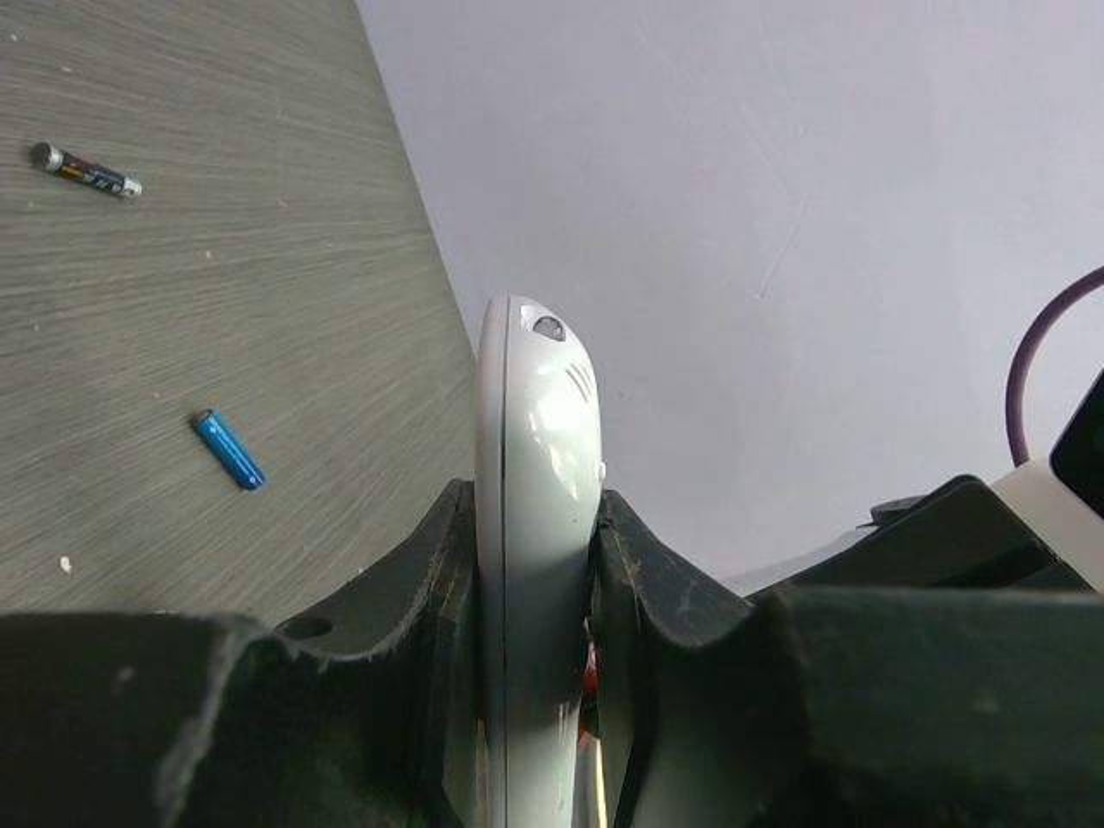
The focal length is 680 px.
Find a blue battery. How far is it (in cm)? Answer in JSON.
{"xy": [230, 449], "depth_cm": 30.5}
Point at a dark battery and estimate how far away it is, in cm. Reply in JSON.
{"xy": [87, 169], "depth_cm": 26.4}
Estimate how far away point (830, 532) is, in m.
0.751
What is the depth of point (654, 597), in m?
0.084
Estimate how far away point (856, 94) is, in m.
0.637
